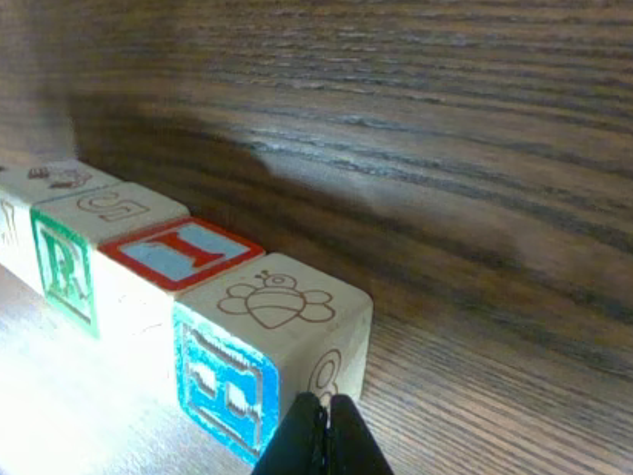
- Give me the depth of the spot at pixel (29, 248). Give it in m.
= 0.138
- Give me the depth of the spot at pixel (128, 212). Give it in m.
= 0.132
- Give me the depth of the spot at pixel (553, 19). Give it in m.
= 0.072
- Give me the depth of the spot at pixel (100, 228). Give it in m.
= 0.122
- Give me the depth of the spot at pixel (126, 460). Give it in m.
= 0.223
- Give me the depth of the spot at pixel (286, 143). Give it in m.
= 0.111
